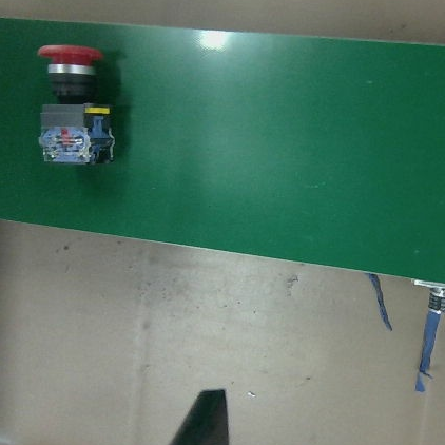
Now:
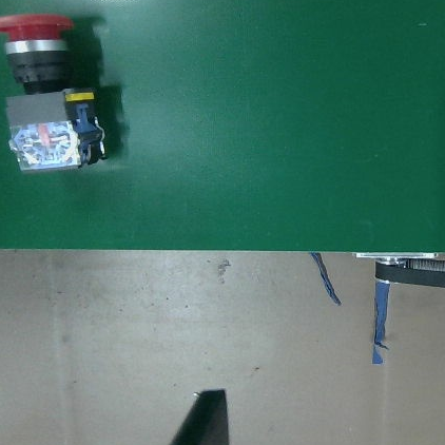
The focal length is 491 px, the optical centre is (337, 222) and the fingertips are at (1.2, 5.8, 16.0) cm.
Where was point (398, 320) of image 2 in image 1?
[444, 352]
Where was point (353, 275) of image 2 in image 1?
[408, 304]
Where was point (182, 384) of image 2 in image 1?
[239, 383]
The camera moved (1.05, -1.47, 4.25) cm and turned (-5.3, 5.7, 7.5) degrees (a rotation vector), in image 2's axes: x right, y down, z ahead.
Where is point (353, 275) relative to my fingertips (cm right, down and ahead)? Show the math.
Match in image 1: (408, 304)
Lens distortion: small
Corrected for the turn = (408, 304) rotated by (5.3, -5.7, -7.5) degrees = (365, 251)
Parallax in y = 251 - 275 = -24 px
Pixels from centre = 251 - 222 = 29 px
Depth = (focal length * move down - pixels from centre * move ahead) / parallax = (491 * (-1.47) - 29 * 4.25) / (-24) = (-721.77 - 123.25) / (-24) = -845.02 / (-24) = 35.2 cm
Right of the camera = (x - centre x) * depth / focal length = (353 - 337) * 35.2 / 491 = 1.1 cm
Down from the camera = (y - centre y) * depth / focal length = (275 - 222) * 35.2 / 491 = 3.8 cm
From the fingertips = (right, down, depth) - fingertips = (1.1, 3.8, 35.2) - (1.2, 5.8, 16.0) = (-0.1, -2.0, 19.2) cm
Between the fingers? no
